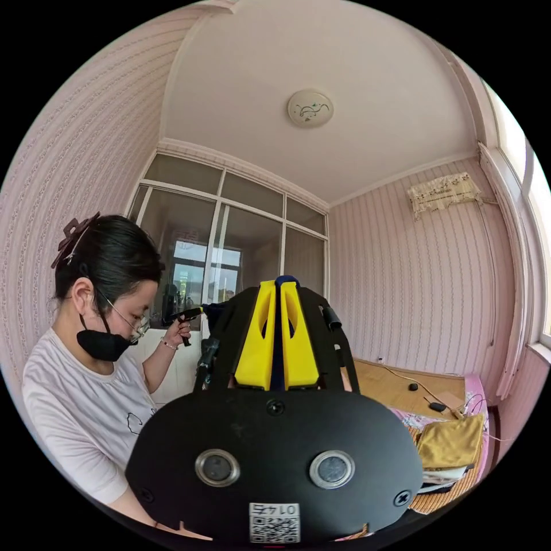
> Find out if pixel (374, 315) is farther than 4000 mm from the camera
No
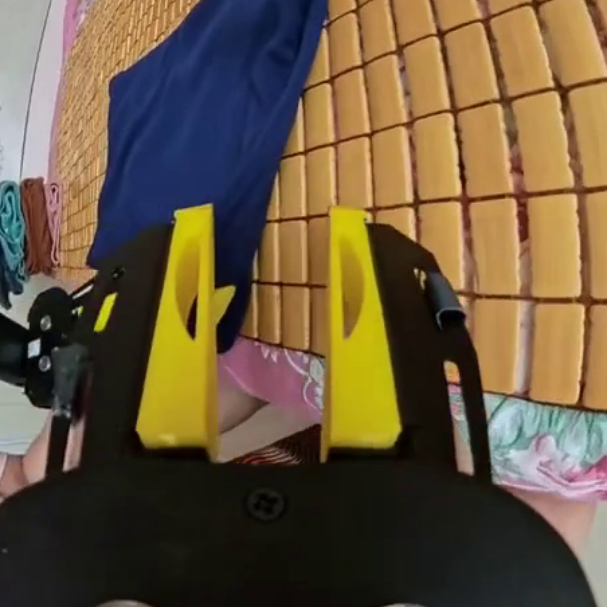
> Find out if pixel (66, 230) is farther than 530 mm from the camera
Yes
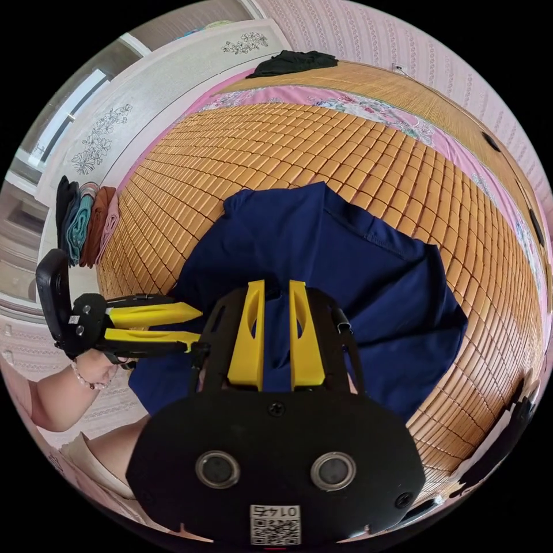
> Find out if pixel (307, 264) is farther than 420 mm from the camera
No
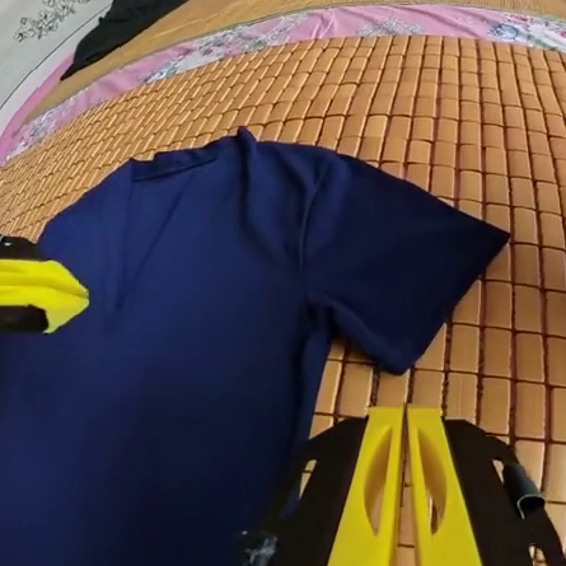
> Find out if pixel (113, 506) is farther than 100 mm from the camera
Yes
